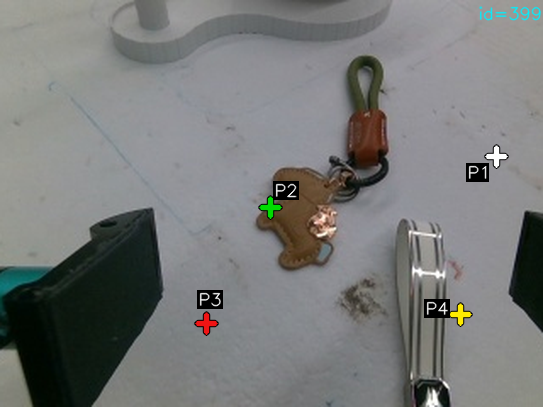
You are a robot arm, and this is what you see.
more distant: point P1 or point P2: point P1
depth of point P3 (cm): 16
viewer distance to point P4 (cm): 17
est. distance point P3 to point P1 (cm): 21
